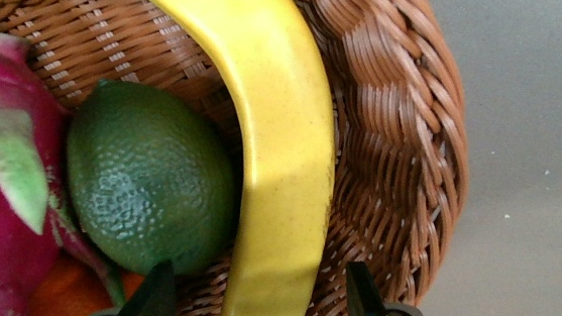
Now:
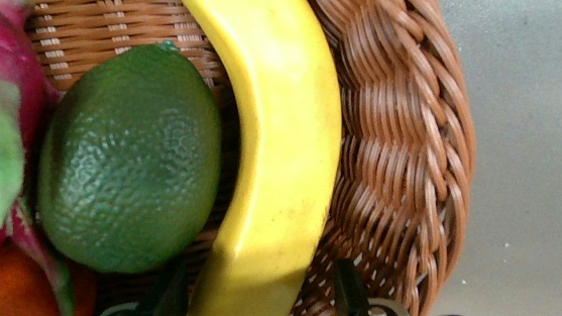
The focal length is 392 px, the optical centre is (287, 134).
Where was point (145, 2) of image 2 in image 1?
[121, 6]
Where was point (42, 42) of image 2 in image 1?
[46, 67]
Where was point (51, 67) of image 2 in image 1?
[61, 87]
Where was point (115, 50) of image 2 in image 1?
[110, 59]
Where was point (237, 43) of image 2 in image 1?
[203, 27]
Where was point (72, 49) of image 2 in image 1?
[73, 67]
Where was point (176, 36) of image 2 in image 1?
[158, 31]
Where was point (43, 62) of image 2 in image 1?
[52, 85]
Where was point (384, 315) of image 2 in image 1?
on the gripper
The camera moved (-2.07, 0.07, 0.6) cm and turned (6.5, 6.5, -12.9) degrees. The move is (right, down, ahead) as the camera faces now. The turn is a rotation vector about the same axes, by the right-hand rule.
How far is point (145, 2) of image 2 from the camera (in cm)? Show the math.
In image 1: (121, 6)
Lens distortion: small
Without the rotation = (121, 6) rotated by (-6.5, -6.5, 12.9) degrees = (102, 9)
Disparity in x = 102 − 145 = -43 px
Pixels from centre = 102 − 287 = -185 px
Depth = (focal length × move right − pixels from centre × move ahead) ÷ disparity = (392 × (-2.07) − (-185) × 0.6) ÷ (-43) = (-811.44 − (-111)) ÷ (-43) = -700.44 ÷ (-43) = 16.3 cm
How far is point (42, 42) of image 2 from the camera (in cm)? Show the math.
In image 1: (46, 67)
Lens distortion: small
Without the rotation = (46, 67) rotated by (-6.5, -6.5, 12.9) degrees = (4, 48)
Disparity in x = 4 − 42 = -38 px
Pixels from centre = 4 − 287 = -283 px
Depth = (focal length × move right − pixels from centre × move ahead) ÷ disparity = (392 × (-2.07) − (-283) × 0.6) ÷ (-38) = (-811.44 − (-169.8)) ÷ (-38) = -641.64 ÷ (-38) = 16.9 cm
